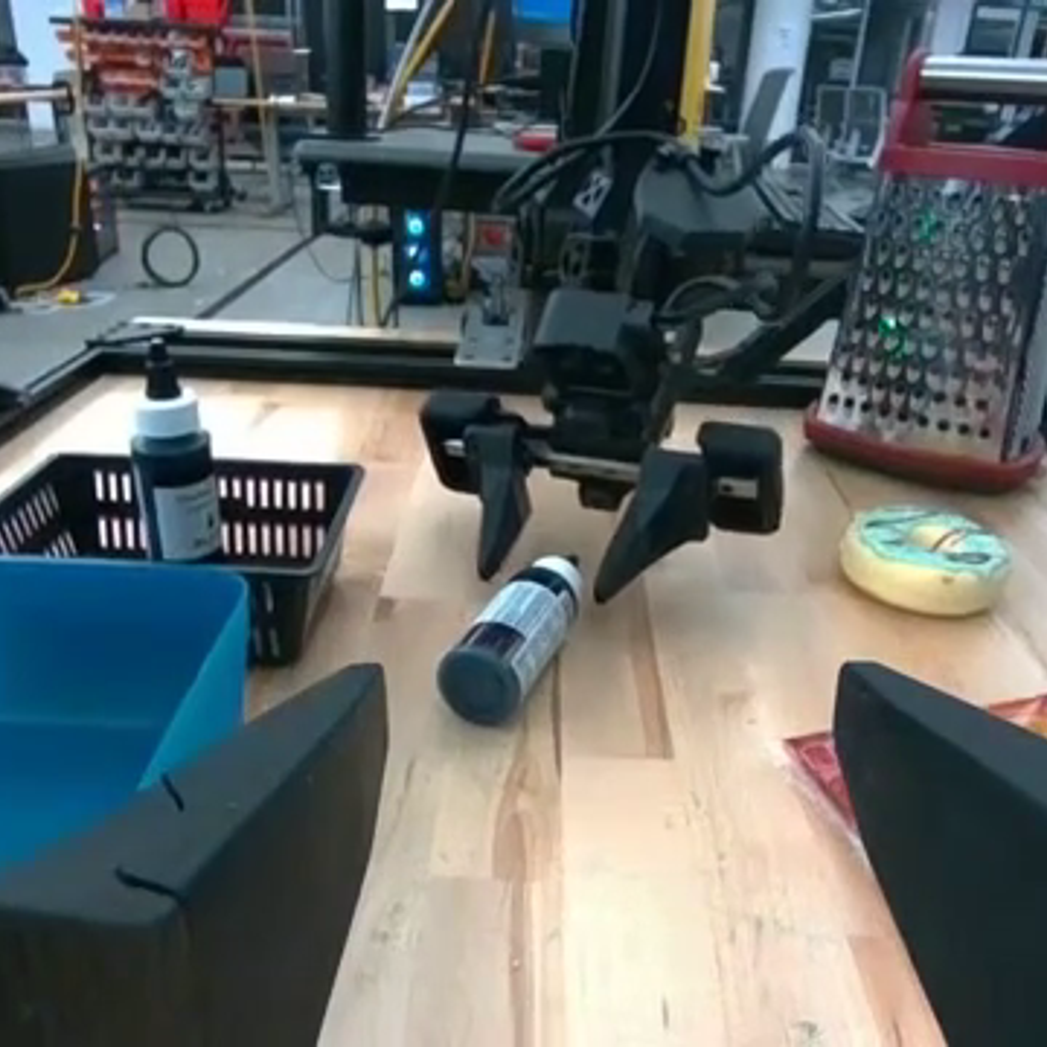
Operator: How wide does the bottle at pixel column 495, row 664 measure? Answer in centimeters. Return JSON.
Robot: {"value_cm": 3.4}
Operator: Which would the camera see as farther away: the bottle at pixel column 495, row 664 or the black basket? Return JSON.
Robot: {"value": "black basket"}
